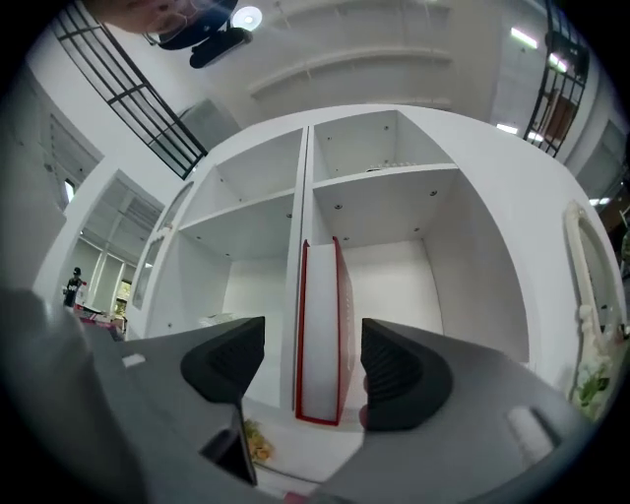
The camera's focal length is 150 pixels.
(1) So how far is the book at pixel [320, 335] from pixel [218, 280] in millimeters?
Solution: 503 mm
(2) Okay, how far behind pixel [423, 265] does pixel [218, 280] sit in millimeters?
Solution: 134 mm
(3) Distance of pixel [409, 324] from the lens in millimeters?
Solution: 294 mm
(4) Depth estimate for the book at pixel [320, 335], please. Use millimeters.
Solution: 107 mm
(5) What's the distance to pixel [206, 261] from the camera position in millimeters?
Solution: 435 mm
